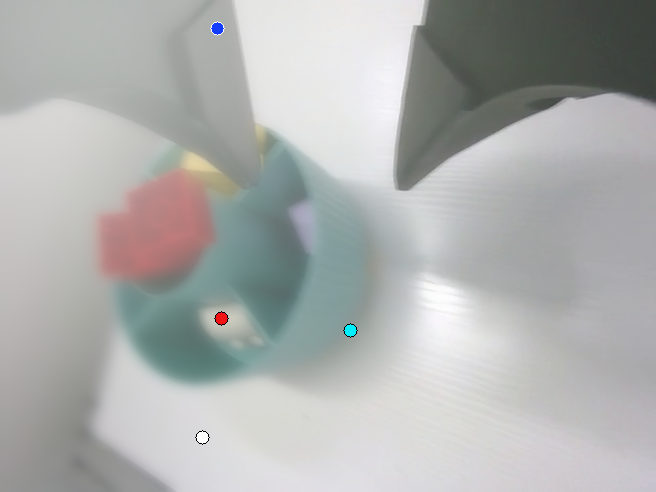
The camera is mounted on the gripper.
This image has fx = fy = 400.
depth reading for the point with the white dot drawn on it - 0.315 m
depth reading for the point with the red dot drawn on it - 0.233 m
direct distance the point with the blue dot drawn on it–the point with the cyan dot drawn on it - 0.216 m
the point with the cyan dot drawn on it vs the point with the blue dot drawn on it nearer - the point with the blue dot drawn on it
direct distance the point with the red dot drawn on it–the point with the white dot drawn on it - 0.142 m
